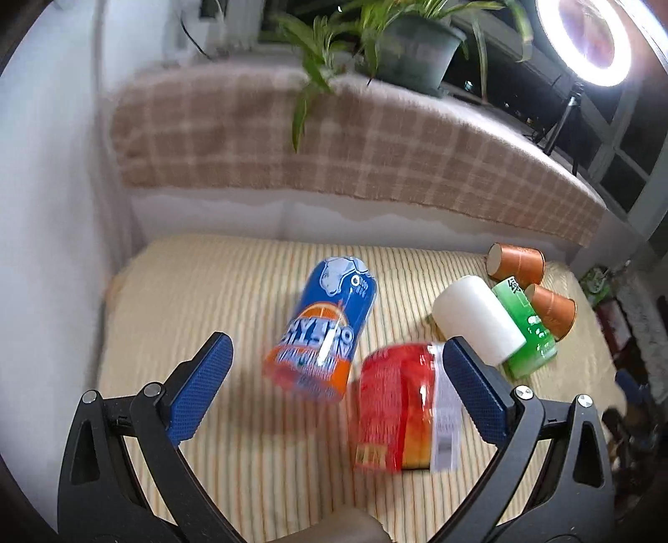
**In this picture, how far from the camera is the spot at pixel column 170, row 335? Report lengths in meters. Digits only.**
0.206

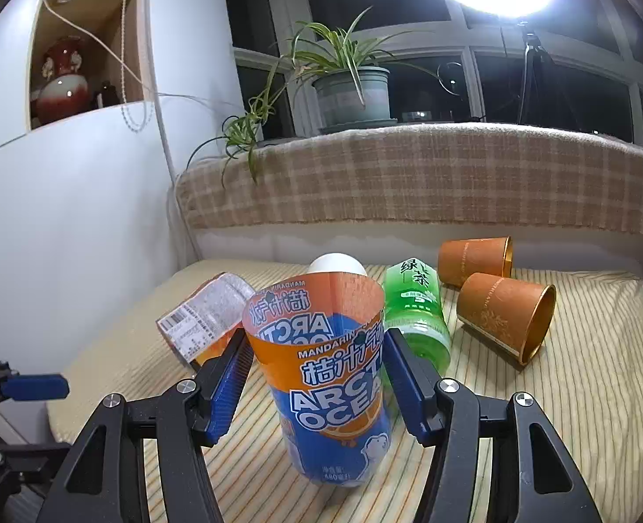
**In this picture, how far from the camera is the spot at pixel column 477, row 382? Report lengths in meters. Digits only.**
0.178

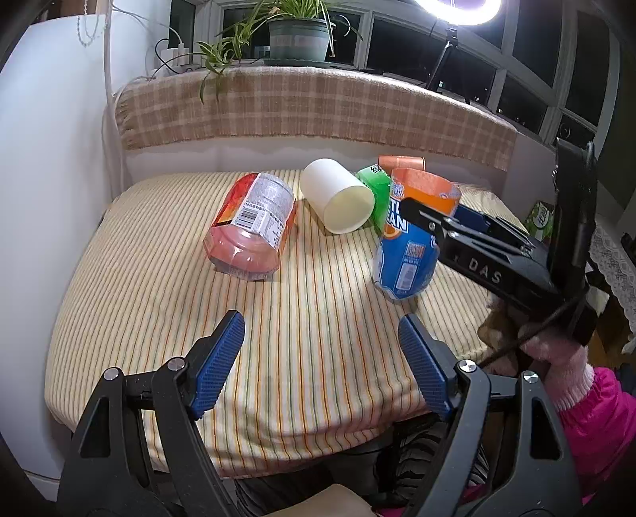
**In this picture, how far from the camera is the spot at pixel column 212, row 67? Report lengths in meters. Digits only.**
0.276

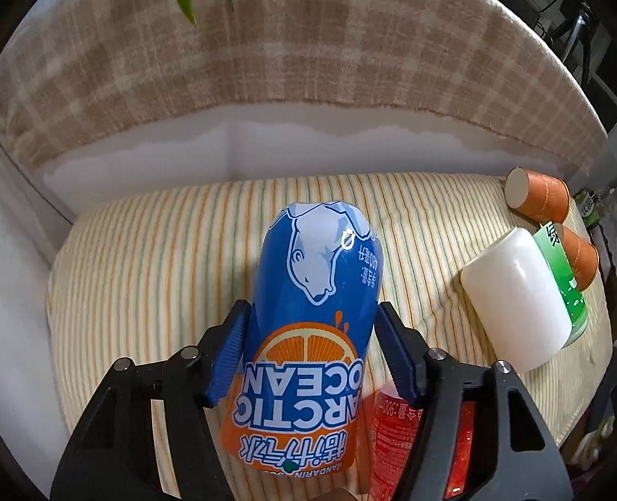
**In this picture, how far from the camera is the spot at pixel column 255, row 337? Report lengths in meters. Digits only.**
0.092

